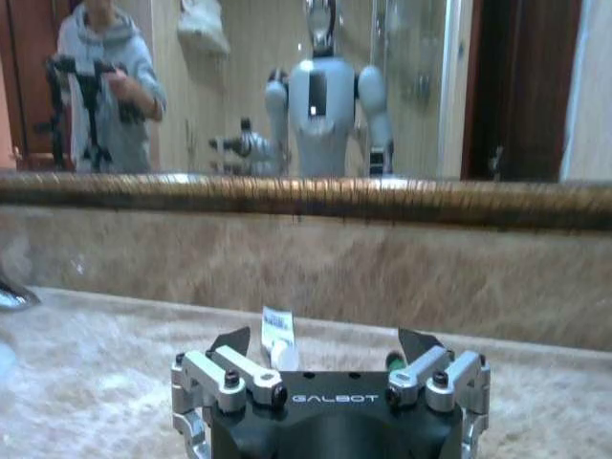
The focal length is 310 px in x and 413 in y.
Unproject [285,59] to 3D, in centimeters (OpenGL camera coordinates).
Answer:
(-17.7, 98.5, -233.9)

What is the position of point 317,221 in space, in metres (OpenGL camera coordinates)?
(0.014, 0.016, -0.493)

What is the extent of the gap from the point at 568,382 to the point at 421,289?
19.0cm

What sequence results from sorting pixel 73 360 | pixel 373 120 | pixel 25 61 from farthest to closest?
1. pixel 25 61
2. pixel 373 120
3. pixel 73 360

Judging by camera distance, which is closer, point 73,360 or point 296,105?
point 73,360

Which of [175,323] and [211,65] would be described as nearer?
[175,323]

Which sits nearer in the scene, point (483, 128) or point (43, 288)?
point (43, 288)

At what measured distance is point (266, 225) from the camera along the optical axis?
0.511 meters

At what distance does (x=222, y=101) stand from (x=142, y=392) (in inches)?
90.67

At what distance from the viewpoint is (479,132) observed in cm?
124.1

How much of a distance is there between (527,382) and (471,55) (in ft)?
3.755

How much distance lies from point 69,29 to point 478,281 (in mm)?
1644

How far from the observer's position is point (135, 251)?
56.7cm

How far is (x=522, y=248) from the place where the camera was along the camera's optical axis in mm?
438

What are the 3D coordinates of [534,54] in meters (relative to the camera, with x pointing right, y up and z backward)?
(0.728, 0.438, -1.003)

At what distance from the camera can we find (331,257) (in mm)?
495

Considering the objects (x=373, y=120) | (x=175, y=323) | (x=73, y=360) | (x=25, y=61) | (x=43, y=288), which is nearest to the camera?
(x=73, y=360)

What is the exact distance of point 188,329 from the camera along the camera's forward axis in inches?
19.23

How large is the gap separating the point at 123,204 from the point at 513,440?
2.051 ft

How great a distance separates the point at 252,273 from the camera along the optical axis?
0.526m

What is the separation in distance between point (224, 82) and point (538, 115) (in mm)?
2113

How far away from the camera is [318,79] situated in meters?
1.156

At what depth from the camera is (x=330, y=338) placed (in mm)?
468
